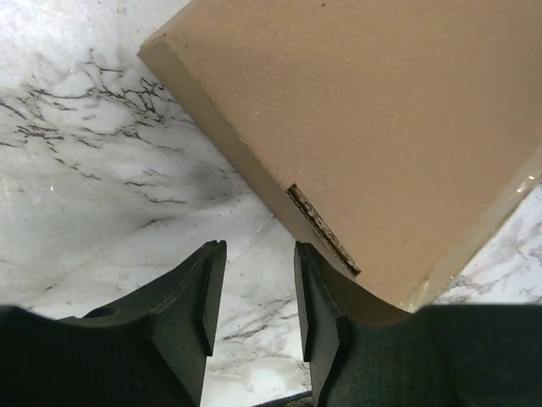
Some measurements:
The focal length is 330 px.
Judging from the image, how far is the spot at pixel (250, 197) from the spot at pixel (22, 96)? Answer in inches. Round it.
About 4 inches, straight-line.
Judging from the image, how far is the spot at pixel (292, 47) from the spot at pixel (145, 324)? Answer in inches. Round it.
About 4 inches, straight-line.
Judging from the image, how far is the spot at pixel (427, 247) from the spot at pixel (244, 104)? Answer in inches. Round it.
About 5 inches, straight-line.
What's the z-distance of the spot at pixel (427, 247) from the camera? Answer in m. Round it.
0.17 metres, roughly.
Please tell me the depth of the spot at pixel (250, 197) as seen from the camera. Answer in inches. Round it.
I'd estimate 7 inches.
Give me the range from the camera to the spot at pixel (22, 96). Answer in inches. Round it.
Estimated at 5 inches.
